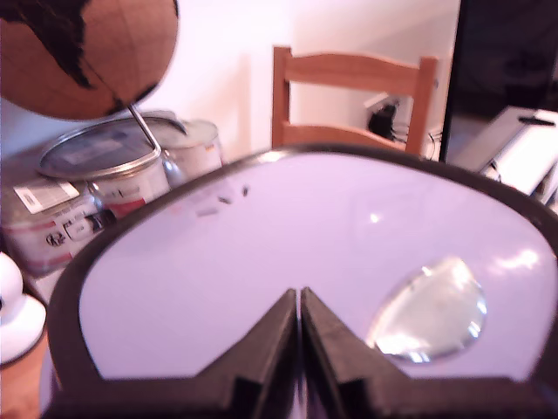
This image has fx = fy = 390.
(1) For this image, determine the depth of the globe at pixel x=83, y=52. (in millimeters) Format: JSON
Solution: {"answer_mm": 409}
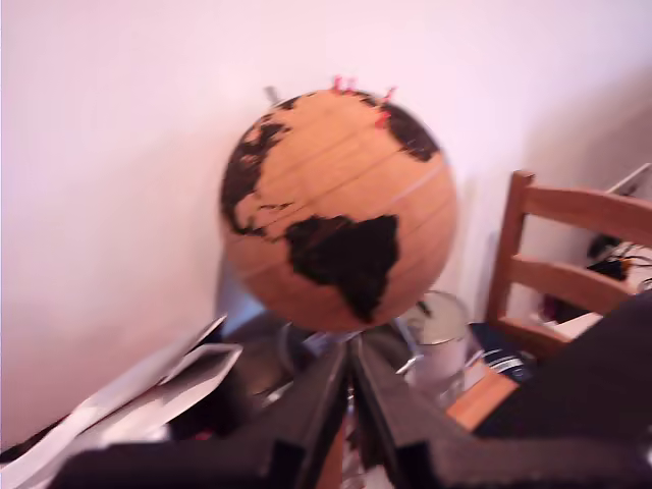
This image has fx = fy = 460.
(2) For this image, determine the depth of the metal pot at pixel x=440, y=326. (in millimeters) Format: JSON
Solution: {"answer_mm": 587}
